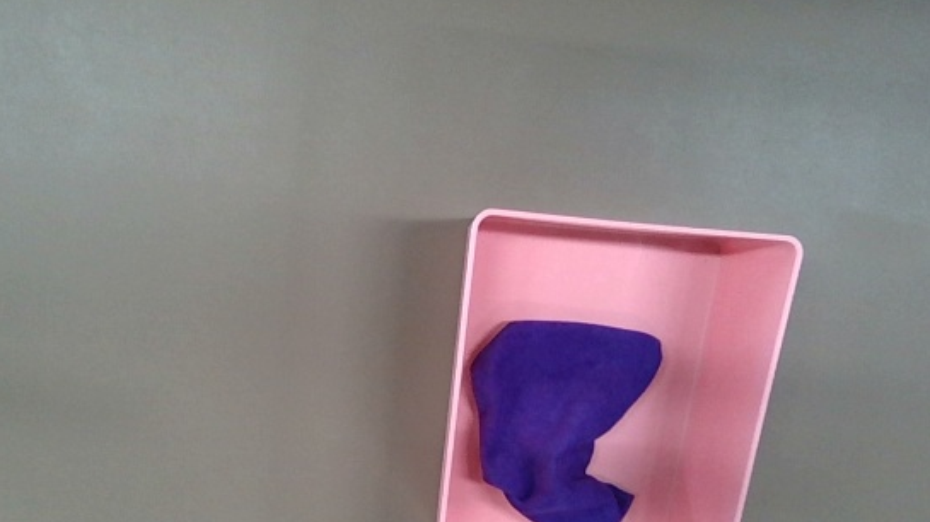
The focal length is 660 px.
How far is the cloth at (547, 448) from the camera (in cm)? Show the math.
True size ≈ 17.7 cm
Endpoints: (533, 520), (574, 323)
Size in pixels = sqrt((574 - 533)^2 + (520 - 323)^2) = 201 px
Distance = focal length * true size / size in pixels = 660 * 17.7 / 201 = 58.1 cm
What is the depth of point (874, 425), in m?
0.606
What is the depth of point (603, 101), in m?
0.535
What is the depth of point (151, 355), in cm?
58.5
